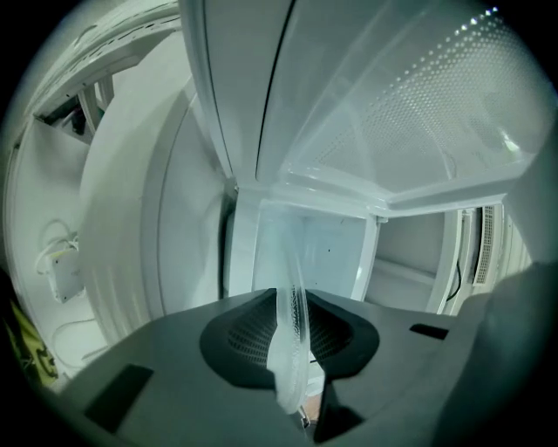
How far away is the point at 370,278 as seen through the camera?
0.330 metres

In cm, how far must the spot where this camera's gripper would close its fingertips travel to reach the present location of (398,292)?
32.1

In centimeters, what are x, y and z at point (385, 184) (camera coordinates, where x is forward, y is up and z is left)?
(10.6, 3.6, -9.7)

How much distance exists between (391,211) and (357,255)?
0.317 ft

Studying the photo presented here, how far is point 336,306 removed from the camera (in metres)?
0.069

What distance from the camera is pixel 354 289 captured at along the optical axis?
21.2 cm

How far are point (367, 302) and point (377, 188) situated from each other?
370mm

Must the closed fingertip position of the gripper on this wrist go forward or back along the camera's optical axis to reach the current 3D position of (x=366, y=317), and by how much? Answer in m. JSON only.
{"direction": "back", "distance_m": 0.057}

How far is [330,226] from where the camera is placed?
272mm

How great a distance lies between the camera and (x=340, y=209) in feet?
0.582

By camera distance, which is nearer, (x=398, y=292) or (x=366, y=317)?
(x=366, y=317)

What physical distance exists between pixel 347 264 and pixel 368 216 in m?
0.090

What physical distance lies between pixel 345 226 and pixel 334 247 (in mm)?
50

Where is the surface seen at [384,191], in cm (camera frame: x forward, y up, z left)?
(12.0, 3.3, -10.7)

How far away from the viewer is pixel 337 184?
0.123 metres

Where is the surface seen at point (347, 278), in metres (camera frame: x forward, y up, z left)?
(0.211, -0.099, -0.111)

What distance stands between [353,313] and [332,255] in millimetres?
204

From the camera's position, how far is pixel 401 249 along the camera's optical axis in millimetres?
259

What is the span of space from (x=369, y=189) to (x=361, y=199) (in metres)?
0.019

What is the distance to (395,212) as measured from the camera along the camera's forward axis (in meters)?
0.142

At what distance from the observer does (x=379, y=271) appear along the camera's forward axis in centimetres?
30.4
